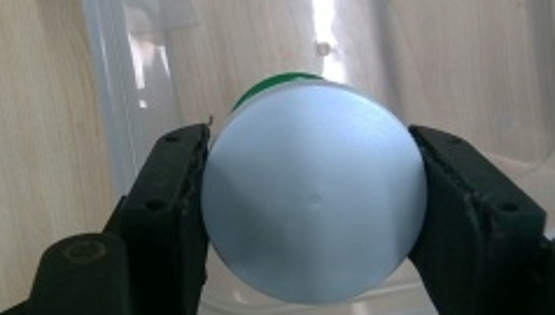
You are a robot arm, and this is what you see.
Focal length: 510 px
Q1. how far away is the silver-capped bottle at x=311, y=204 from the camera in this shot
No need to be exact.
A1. 4 in

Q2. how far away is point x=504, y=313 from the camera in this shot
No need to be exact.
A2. 3 in

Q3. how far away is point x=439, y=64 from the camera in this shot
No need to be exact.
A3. 9 in

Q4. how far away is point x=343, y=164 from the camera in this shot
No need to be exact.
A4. 4 in

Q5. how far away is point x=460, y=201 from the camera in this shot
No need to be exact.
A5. 3 in

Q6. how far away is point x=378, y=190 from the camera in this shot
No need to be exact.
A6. 4 in

